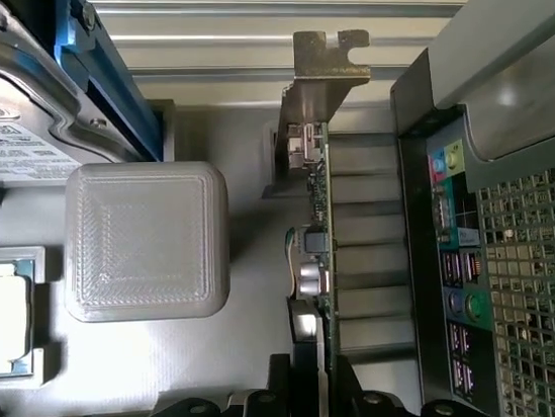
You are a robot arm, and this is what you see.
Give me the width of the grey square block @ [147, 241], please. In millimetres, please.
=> It measures about 29 millimetres.
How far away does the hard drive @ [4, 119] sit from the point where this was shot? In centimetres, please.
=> That's 10.8 centimetres.
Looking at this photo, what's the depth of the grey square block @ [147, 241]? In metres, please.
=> I'd say 0.070 metres.
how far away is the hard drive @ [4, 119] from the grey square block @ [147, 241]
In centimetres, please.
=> roughly 7.1 centimetres
